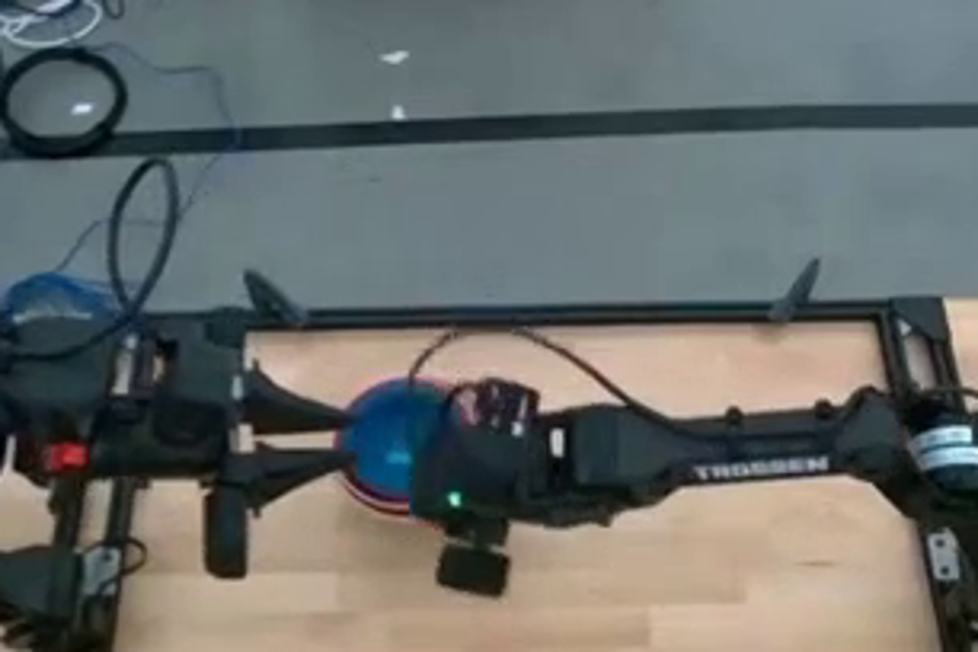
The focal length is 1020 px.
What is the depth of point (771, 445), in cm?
69.7
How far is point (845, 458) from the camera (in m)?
0.692
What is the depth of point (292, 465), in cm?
67.0
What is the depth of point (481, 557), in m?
0.860
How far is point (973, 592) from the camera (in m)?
0.909
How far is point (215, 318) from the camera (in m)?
0.703
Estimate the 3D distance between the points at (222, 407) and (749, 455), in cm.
34.9
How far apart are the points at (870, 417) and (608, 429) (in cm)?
17.7
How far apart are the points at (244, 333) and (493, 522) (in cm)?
28.0
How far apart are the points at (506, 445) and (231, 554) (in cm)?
21.1
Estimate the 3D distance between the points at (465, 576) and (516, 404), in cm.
15.3
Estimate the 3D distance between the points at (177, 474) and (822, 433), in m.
0.432
